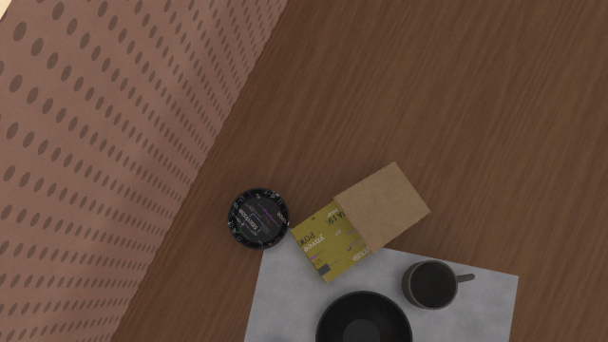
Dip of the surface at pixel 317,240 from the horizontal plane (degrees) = 0
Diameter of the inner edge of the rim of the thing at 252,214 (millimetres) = 100
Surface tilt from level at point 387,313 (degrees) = 47
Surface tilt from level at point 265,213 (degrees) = 0
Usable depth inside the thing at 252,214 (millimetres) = 21
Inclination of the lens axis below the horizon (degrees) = 80
